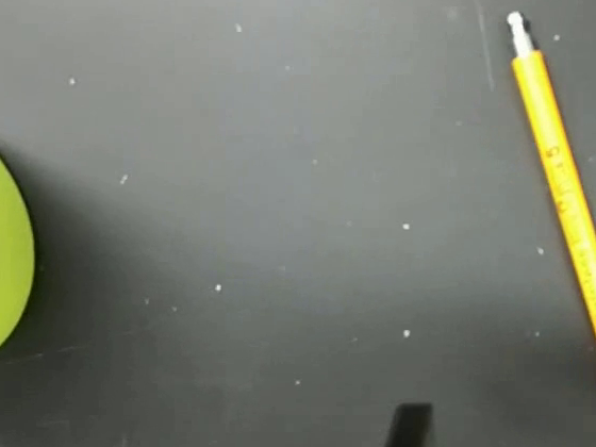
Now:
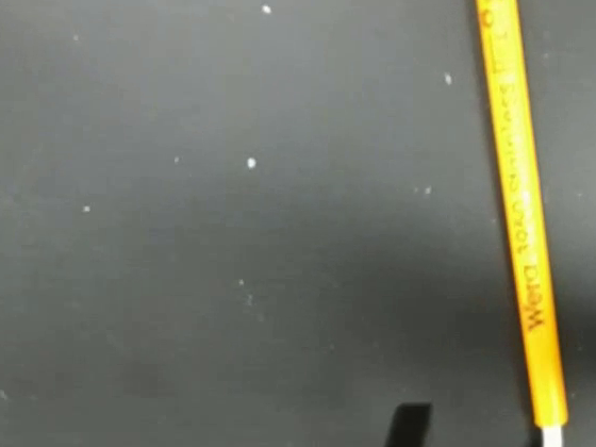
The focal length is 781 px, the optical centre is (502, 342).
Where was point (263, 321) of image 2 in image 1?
hidden
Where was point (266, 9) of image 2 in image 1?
[406, 226]
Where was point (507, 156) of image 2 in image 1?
[592, 300]
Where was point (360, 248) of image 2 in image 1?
[492, 384]
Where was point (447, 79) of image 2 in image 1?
[540, 251]
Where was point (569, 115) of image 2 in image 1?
out of view
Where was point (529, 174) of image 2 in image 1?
out of view
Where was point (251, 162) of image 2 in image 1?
[407, 333]
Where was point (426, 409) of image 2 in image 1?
on the gripper
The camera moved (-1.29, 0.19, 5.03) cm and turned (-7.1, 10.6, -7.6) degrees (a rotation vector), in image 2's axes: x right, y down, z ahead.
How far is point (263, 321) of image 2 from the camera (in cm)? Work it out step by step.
In image 1: hidden, so can't triangulate
Depth by eye ≈ 17.9 cm
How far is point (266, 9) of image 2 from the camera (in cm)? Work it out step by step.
In image 1: (406, 226)
Lens distortion: small
Without the rotation = (406, 226) rotated by (7.1, -10.6, 7.6) degrees = (274, 95)
Disparity in y = 95 - 9 = 86 px
Pixels from centre = 95 - 342 = -247 px
Depth = (focal length · move down - pixels from centre · move ahead) / disparity = (781 · 0.19 - (-247) · 5.03) / 86 = (148.39 - (-1242.41)) / 86 = 1390.8 / 86 = 16.2 cm
